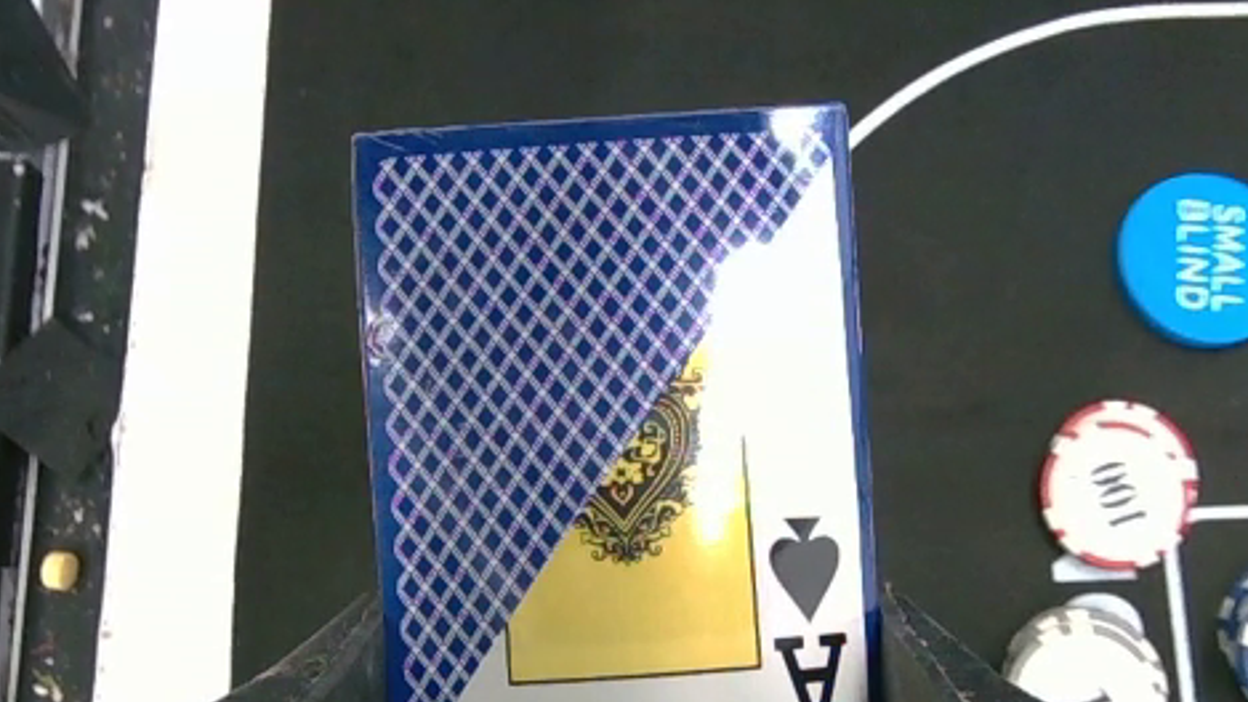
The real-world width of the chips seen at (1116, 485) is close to 0.04 m.
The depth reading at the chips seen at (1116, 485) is 0.28 m.
